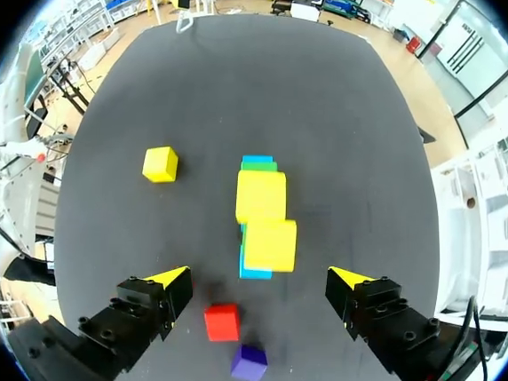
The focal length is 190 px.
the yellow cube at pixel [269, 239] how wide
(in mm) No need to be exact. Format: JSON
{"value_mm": 30}
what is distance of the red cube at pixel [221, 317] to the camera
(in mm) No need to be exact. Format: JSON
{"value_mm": 146}
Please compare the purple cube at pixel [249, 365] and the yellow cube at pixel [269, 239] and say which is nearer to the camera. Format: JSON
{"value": "yellow cube"}
